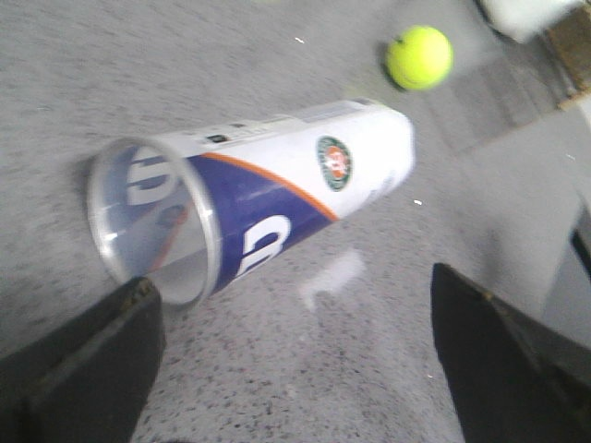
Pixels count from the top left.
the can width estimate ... 68 millimeters
